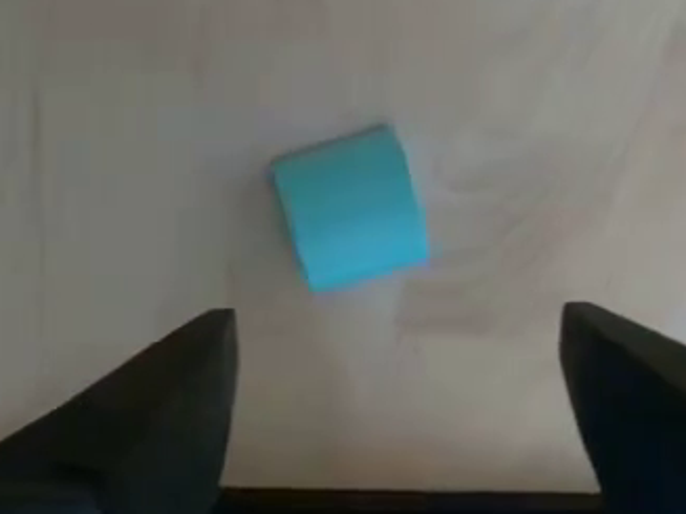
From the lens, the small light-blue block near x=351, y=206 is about 15.3 centimeters away.
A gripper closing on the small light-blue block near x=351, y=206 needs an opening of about 3.0 centimeters.
